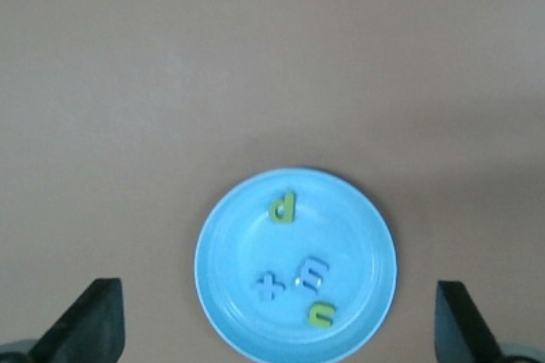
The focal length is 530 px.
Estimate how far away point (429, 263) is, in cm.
54.4
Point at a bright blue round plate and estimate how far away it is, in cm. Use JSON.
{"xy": [297, 267], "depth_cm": 54.4}
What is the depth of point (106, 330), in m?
0.139
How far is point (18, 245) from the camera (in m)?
0.559
